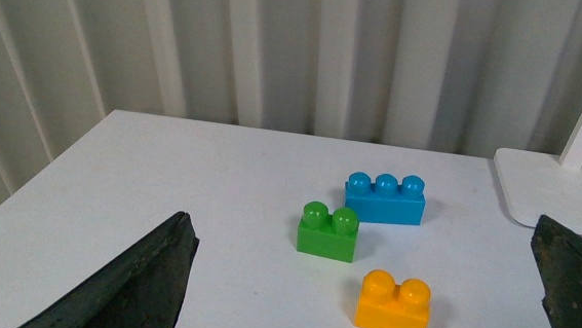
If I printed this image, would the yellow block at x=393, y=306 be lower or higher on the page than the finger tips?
lower
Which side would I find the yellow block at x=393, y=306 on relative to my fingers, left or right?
right
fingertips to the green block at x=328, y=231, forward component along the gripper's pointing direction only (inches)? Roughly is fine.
~10 inches
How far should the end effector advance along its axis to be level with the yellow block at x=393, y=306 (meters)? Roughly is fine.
~0.17 meters
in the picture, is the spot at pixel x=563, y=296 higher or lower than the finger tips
lower
